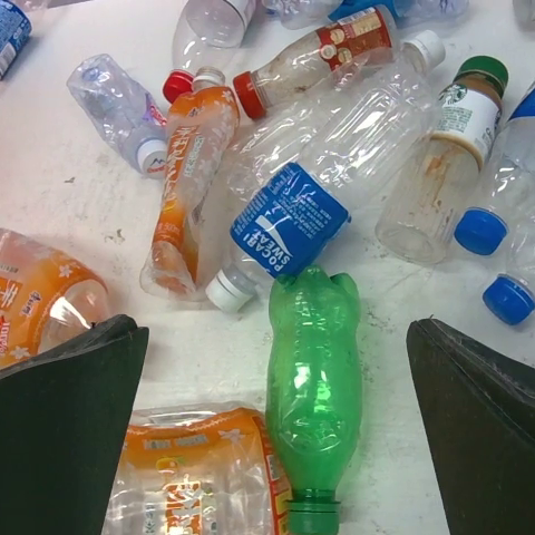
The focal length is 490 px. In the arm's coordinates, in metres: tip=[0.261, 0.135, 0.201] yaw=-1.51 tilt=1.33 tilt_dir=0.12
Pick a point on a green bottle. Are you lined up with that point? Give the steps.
Green bottle: pixel (313, 379)
Going straight down, the gripper lands at: (338, 408)
Offset right in the image ≈ -0.013 m
Offset up in the image ≈ 0.018 m
Image right, in the arm's axes = (cos(yaw), sin(yaw)) = (cos(-1.51), sin(-1.51)) = (0.061, -0.998)
Image up, in the arm's axes = (-sin(yaw), cos(yaw)) = (0.998, 0.061)
Move = offset right · image right + offset up · image up = -0.013 · (0.061, -0.998) + 0.018 · (0.998, 0.061) = (0.017, 0.014) m
New position = tip + move = (0.261, 0.135) + (0.017, 0.014) = (0.278, 0.149) m
Length of the move = √(0.017² + 0.014²) = 0.022 m
Lined up (within 0.02 m)? 0.022 ≥ 0.02, so no
